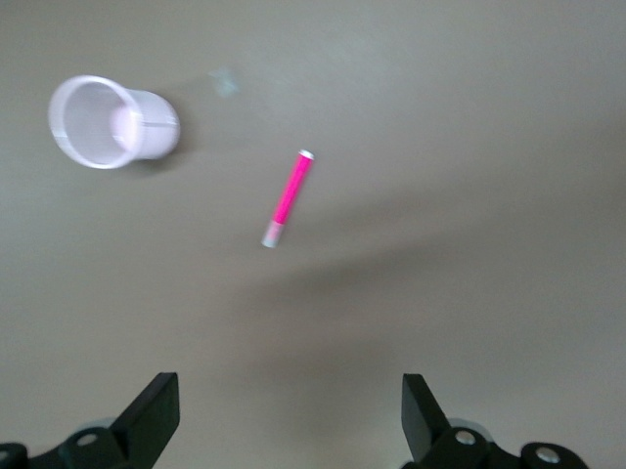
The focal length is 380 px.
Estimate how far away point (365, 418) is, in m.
0.555
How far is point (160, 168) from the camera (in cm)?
48.2
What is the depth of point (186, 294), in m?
0.526
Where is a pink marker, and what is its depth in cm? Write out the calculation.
Location: (289, 198)
Opposite edges: (268, 246), (308, 151)
Size in the image = sqrt((308 - 268)^2 + (246 - 151)^2) = 103 px
True size: about 13.4 cm
Distance from the camera = focal length * true size / size in the image = 380 * 13.4 / 103 = 49.4 cm
